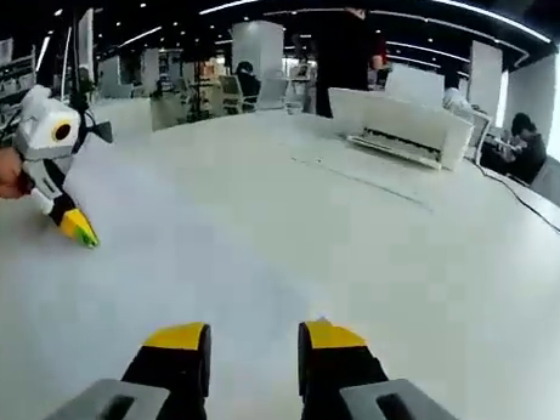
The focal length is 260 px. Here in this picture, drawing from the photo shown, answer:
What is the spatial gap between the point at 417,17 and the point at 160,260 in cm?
558.8

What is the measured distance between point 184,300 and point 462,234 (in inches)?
14.85

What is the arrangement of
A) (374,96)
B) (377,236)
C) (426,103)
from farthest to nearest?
(426,103) → (374,96) → (377,236)

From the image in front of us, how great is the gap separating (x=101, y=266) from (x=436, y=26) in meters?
6.222

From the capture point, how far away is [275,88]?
9.281 feet

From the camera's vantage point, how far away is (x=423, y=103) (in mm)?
745

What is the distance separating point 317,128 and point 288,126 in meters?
0.103

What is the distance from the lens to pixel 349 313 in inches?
7.60

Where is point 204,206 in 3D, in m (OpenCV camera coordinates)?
(-0.097, -0.004, 0.322)

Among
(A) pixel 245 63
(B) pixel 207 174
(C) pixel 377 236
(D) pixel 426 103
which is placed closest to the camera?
(C) pixel 377 236

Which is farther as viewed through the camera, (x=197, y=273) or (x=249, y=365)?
(x=197, y=273)

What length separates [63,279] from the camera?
0.572ft

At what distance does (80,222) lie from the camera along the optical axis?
208 mm

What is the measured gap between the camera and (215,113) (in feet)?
13.500

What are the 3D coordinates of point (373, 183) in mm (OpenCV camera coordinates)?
(169, -46, 439)

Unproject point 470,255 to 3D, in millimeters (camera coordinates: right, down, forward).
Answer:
(259, 60, 270)

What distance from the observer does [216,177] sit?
1.332ft

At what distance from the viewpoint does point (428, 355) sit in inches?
6.05

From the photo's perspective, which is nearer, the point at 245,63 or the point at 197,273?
the point at 197,273

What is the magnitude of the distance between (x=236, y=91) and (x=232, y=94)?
10.9cm

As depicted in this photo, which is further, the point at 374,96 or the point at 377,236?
the point at 374,96

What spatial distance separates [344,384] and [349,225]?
0.845 ft

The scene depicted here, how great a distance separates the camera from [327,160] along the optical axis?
20.64 inches
